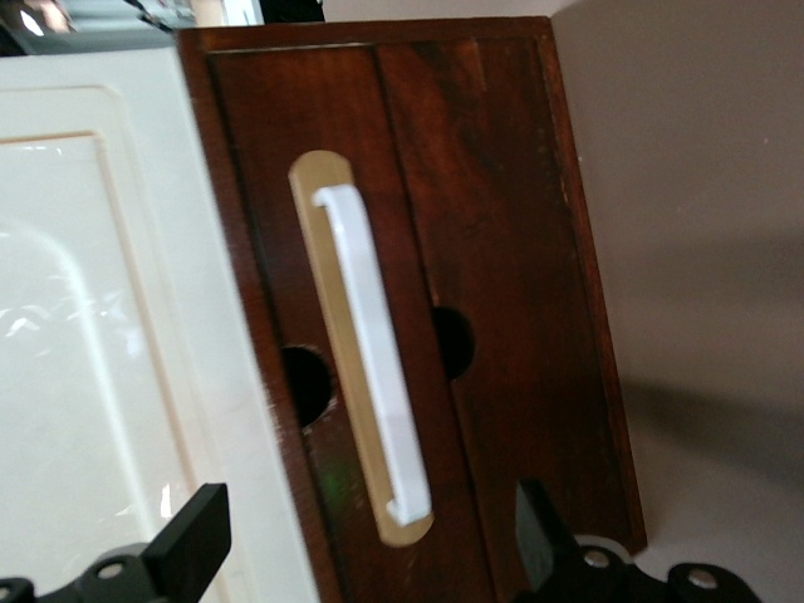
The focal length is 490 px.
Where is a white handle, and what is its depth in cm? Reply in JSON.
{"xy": [342, 200], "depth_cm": 21.3}
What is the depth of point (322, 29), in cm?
23.5
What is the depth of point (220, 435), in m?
0.228
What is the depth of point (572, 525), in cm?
29.6
